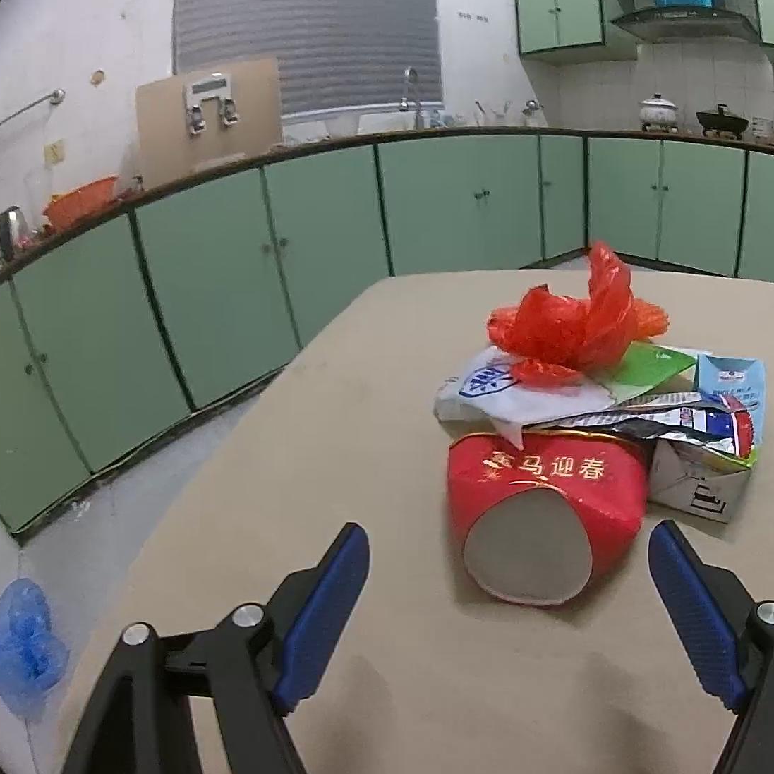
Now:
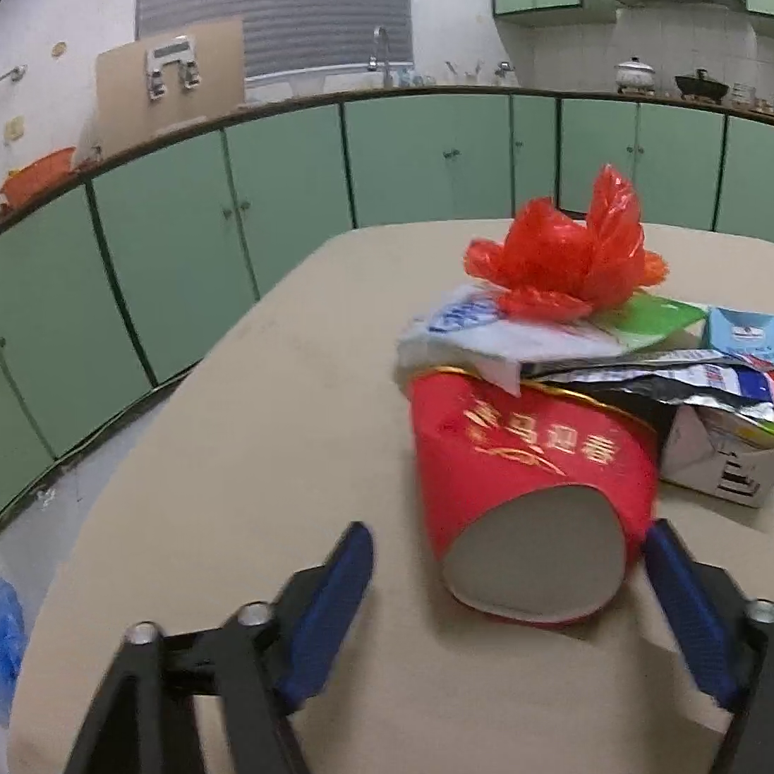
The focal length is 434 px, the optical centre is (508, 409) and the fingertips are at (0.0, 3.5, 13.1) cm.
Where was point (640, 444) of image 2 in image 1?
[629, 470]
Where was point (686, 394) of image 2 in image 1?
[662, 432]
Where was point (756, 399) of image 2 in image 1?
[719, 435]
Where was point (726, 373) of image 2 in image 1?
[697, 414]
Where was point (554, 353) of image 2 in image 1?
[552, 414]
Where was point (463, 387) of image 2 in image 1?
[484, 443]
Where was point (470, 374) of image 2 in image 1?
[489, 433]
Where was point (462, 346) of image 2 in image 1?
[484, 410]
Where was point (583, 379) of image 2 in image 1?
[582, 424]
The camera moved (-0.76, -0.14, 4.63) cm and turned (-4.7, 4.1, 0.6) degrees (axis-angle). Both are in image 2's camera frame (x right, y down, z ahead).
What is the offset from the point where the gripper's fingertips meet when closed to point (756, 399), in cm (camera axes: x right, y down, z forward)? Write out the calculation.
Same point in image 1: (719, 435)
Lens distortion: too large to triangulate
Estimated depth ≈ 13.7 cm
Right of the camera ≈ 8.9 cm
Down from the camera ≈ -0.4 cm
Offset = (right, down, depth) - fingertips = (8.9, -0.4, 13.7) - (0.0, 3.5, 13.1) = (8.9, -3.9, 0.6) cm
Between the fingers? no
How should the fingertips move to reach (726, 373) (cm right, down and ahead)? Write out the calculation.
Same point in image 1: (697, 414)
Lens distortion: large, but it mostly cancels out here
Without the rotation = (697, 414) rotated by (4.7, -4.1, -0.6) degrees = (661, 377)
Disparity in x = 661 - 726 = -65 px
Pixels from centre = 661 - 508 = 153 px
Depth = (focal length * move right - pixels from centre * move ahead) / disparity = (434 * (-0.76) - 153 * 4.63) / (-65) = (-329.84 - 708.39) / (-65) = -1038.23 / (-65) = 16.0 cm
Right of the camera ≈ 8.8 cm
Down from the camera ≈ -1.5 cm
Offset = (right, down, depth) - fingertips = (8.8, -1.5, 16.0) - (0.0, 3.5, 13.1) = (8.8, -5.0, 2.9) cm
Between the fingers? no
